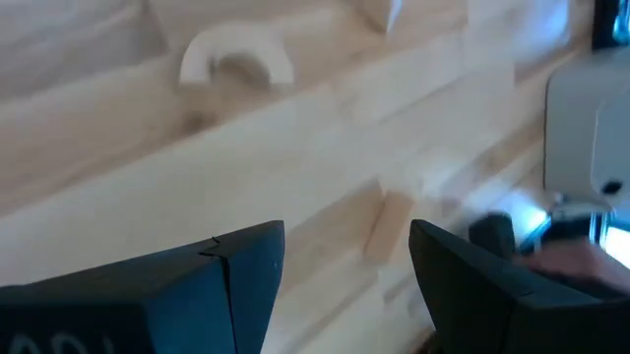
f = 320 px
Tell me how much farther the gripper must advance to line up with the pale wood block at pixel (395,219). -> about 15.0 cm
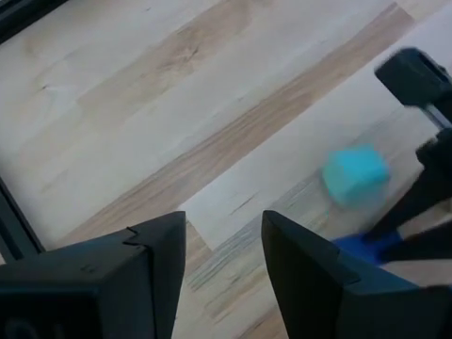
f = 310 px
Tell me how much farther the gripper must advance to line up with the small cube. -> about 10.4 cm
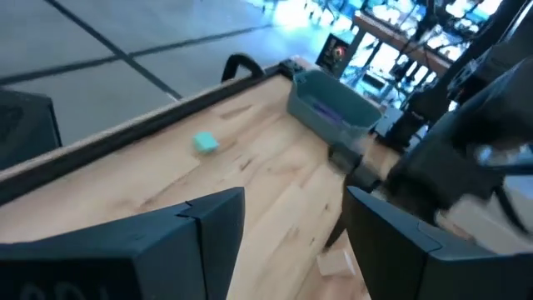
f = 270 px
Tell me how much farther the gripper must advance to line up with the small cube at pixel (206,144). -> about 32.8 cm
